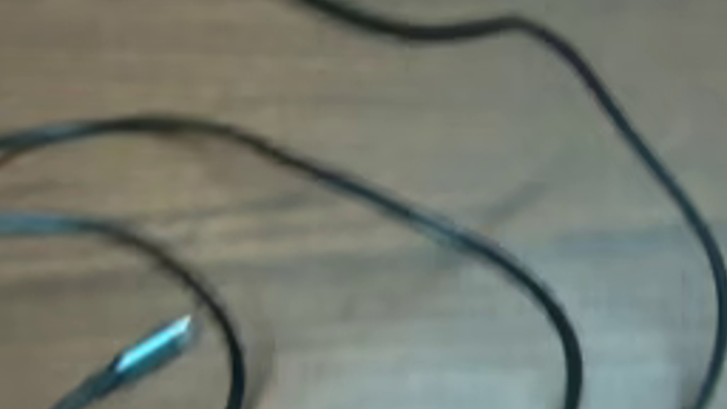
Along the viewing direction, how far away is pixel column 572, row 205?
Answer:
33.0 cm.
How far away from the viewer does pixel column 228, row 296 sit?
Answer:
33.6 cm.
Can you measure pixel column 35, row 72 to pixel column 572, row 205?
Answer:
22.2 cm.
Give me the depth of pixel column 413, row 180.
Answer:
34.3 cm.
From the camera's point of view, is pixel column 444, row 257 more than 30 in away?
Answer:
No.
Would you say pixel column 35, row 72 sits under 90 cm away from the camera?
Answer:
Yes.
